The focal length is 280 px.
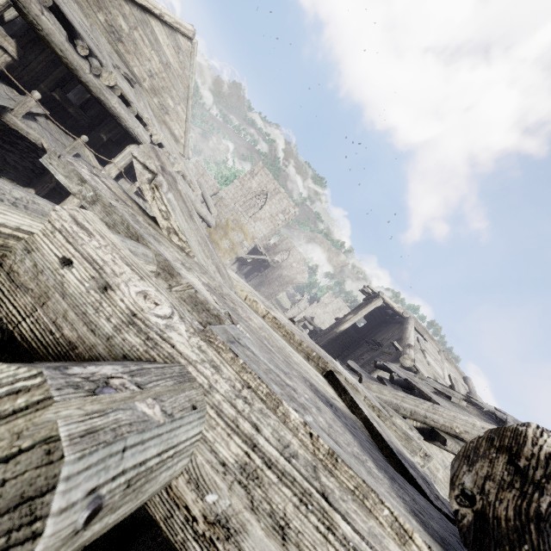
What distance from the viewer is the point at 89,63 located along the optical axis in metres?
7.52

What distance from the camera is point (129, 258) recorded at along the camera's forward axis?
997mm

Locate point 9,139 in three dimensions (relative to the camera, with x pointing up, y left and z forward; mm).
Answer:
(4445, 8735, 9031)

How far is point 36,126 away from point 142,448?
10.6m

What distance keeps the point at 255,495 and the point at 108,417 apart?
43 cm

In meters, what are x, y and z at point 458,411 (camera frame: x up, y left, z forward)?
(-2.93, -3.95, 5.95)

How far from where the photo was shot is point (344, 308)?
48344mm

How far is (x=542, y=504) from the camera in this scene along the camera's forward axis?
73 cm

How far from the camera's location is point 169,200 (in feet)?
6.52

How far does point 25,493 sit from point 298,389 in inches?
35.4

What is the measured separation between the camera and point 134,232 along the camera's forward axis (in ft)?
5.21

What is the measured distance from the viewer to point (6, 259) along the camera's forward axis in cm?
82

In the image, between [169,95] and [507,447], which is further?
[169,95]

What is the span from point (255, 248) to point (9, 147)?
20.4 metres

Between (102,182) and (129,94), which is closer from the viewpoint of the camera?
(102,182)

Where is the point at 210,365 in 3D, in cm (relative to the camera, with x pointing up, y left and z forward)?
(-27, 19, 83)

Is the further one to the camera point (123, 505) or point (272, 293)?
point (272, 293)

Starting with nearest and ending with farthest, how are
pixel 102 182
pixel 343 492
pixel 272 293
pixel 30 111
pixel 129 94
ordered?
pixel 343 492, pixel 102 182, pixel 30 111, pixel 129 94, pixel 272 293

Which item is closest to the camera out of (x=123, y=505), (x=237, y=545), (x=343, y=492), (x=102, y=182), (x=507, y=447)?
(x=123, y=505)

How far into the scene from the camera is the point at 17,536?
0.33m

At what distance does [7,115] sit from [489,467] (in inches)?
415

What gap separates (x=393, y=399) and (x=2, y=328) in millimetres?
5483

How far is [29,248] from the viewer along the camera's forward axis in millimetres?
838
